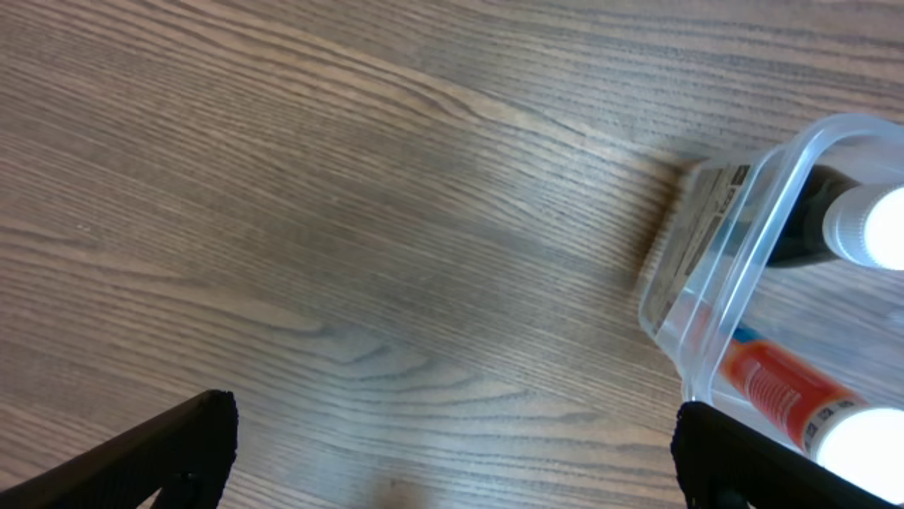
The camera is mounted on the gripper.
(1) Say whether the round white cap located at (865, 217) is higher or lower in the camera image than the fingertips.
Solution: Higher.
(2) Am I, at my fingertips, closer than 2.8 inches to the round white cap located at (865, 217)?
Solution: No.
